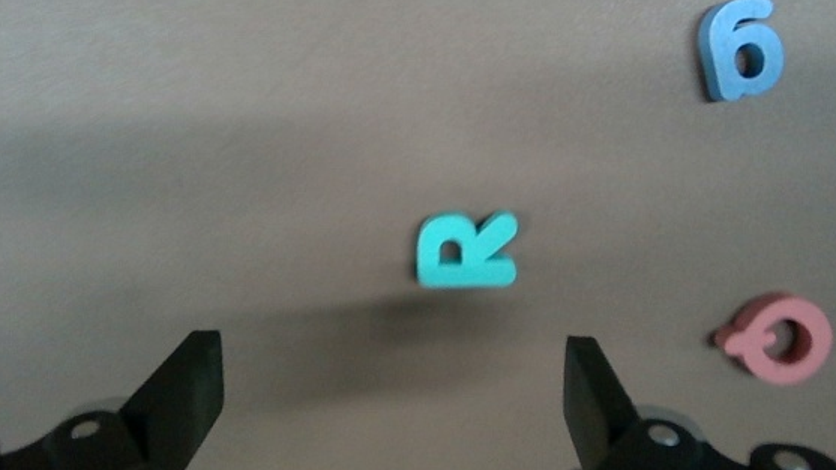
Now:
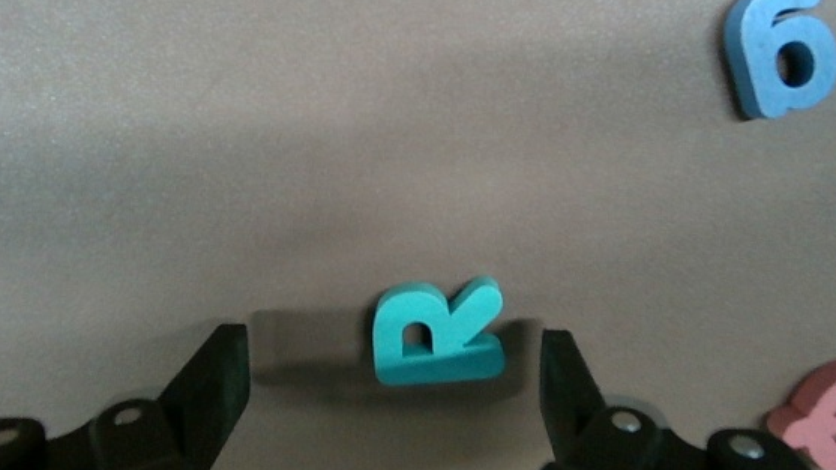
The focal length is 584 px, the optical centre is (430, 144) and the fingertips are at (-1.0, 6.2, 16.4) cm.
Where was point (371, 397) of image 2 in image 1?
[408, 301]
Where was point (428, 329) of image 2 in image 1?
[459, 246]
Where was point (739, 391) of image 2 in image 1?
[694, 313]
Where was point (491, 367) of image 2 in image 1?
[505, 278]
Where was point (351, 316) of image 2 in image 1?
[401, 233]
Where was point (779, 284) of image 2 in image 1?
[730, 231]
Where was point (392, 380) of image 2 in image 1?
[430, 283]
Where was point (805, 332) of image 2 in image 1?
[748, 269]
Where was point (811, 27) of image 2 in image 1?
[763, 33]
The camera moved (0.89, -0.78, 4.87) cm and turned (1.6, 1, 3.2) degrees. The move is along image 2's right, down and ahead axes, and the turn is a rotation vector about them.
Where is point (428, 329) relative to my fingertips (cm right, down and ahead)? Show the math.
Match in image 1: (459, 246)
Lens distortion: small
With the camera's turn undone = (459, 246) rotated by (-1.6, -1, -3.2) degrees = (455, 261)
Parallax in y = 261 - 329 = -68 px
Pixels from centre = 261 - 144 = 117 px
Depth = (focal length * move down - pixels from centre * move ahead) / parallax = (584 * (-0.78) - 117 * 4.87) / (-68) = (-455.52 - 569.79) / (-68) = -1025.31 / (-68) = 15.1 cm
Right of the camera = (x - centre x) * depth / focal length = (428 - 430) * 15.1 / 584 = -0.1 cm
Down from the camera = (y - centre y) * depth / focal length = (329 - 144) * 15.1 / 584 = 4.8 cm
From the fingertips = (right, down, depth) - fingertips = (-0.1, 4.8, 15.1) - (-1.0, 6.2, 16.4) = (0.9, -1.4, -1.3) cm
Between the fingers? maybe
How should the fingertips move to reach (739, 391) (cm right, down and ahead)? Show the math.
Match in image 1: (694, 313)
Lens distortion: small
With the camera's turn undone = (694, 313) rotated by (-1.6, -1, -3.2) degrees = (693, 315)
Parallax in y = 315 - 391 = -76 px
Pixels from centre = 315 - 144 = 171 px
Depth = (focal length * move down - pixels from centre * move ahead) / parallax = (584 * (-0.78) - 171 * 4.87) / (-76) = (-455.52 - 832.77) / (-76) = -1288.29 / (-76) = 17.0 cm
Right of the camera: about 9.1 cm
Down from the camera: about 7.3 cm
From the fingertips = (right, down, depth) - fingertips = (9.1, 7.3, 17.0) - (-1.0, 6.2, 16.4) = (10.1, 1.1, 0.6) cm
Between the fingers? no
